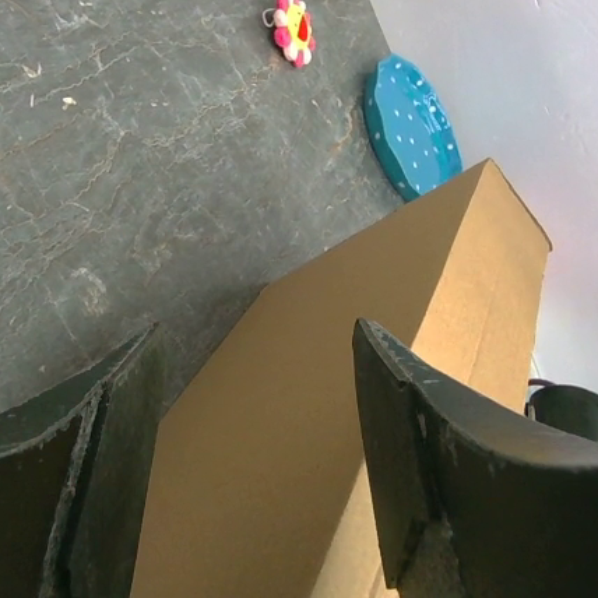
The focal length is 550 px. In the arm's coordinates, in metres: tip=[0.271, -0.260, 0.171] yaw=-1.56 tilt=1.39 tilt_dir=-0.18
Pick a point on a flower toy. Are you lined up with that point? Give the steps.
Flower toy: at (292, 35)
Going straight down, the gripper lands at: (17, 409)
Gap right in the image ≈ 0.172 m
Gap up in the image ≈ 0.345 m
Image right, in the arm's axes = (cos(yaw), sin(yaw)) = (cos(-1.56), sin(-1.56)) = (0.011, -1.000)
Image up, in the arm's axes = (-sin(yaw), cos(yaw)) = (1.000, 0.011)
Move = gap right × image right + gap up × image up = 0.172 × (0.011, -1.000) + 0.345 × (1.000, 0.011) = (0.347, -0.168) m
Target = tip + move = (0.271, -0.260) + (0.347, -0.168) = (0.618, -0.428) m
Distance to move = √(0.347² + (-0.168)²) = 0.386 m
Lined up (within 0.02 m)? 0.386 ≥ 0.02, so no
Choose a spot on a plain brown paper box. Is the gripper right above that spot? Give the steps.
Plain brown paper box: at (259, 507)
Going straight down, the gripper lands at: (17, 409)
Gap right in the image ≈ 0.024 m
Gap up in the image ≈ -0.044 m
Image right, in the arm's axes = (cos(yaw), sin(yaw)) = (cos(-1.56), sin(-1.56)) = (0.011, -1.000)
Image up, in the arm's axes = (-sin(yaw), cos(yaw)) = (1.000, 0.011)
Move = gap right × image right + gap up × image up = 0.024 × (0.011, -1.000) + (-0.044) × (1.000, 0.011) = (-0.044, -0.024) m
Target = tip + move = (0.271, -0.260) + (-0.044, -0.024) = (0.227, -0.284) m
Distance to move = √((-0.044)² + (-0.024)²) = 0.050 m
Lined up (within 0.02 m)? 0.050 ≥ 0.02, so no
